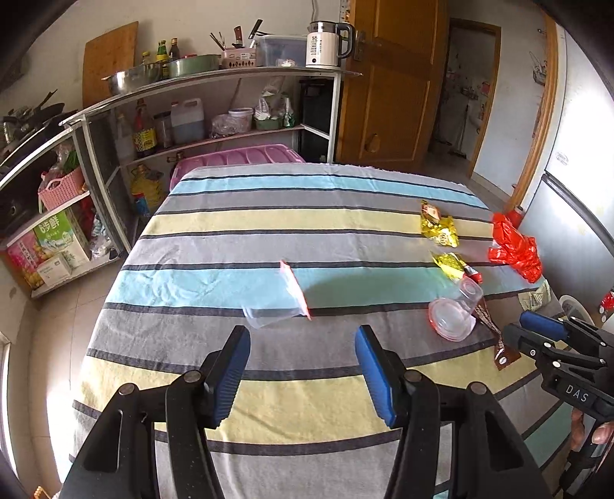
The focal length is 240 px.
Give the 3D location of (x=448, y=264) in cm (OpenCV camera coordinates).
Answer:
(14.6, -0.4, 20.7)

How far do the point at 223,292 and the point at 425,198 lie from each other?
33.6cm

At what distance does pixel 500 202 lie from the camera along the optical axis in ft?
5.615

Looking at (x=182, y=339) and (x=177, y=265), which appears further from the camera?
(x=177, y=265)

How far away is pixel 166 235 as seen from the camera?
0.242m

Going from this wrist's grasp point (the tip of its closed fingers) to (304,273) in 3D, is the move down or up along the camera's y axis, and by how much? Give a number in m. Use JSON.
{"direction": "up", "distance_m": 0.030}

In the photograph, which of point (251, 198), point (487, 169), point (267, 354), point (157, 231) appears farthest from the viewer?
point (487, 169)

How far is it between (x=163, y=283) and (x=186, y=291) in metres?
0.030

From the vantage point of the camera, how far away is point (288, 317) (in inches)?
7.06

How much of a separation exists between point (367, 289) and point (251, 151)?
99.0 centimetres

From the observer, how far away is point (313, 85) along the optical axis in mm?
1048

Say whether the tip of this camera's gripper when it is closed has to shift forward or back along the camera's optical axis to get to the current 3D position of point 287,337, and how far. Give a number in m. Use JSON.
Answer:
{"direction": "forward", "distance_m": 0.037}

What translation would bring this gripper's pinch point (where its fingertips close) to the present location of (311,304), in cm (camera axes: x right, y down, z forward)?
(0.6, -0.6, 5.8)

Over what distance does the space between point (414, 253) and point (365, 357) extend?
182mm

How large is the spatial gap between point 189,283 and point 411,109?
1.549 m

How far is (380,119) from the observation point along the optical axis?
1.077 metres

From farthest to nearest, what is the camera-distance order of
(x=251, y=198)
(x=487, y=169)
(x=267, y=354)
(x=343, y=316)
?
(x=487, y=169)
(x=251, y=198)
(x=343, y=316)
(x=267, y=354)

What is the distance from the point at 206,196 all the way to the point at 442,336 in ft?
1.091

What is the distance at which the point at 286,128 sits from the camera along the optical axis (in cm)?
107.1

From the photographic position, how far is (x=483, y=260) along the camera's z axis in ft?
0.798

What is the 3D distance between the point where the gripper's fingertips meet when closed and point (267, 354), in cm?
4.5

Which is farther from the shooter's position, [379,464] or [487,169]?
[487,169]

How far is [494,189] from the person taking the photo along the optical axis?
180.7 cm

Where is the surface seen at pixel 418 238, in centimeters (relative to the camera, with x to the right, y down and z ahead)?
(13.8, -3.7, 26.1)

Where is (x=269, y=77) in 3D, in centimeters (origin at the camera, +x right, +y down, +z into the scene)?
(-16.1, -88.8, 81.9)

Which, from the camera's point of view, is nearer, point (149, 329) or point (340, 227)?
point (149, 329)

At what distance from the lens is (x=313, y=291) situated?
19.8 centimetres
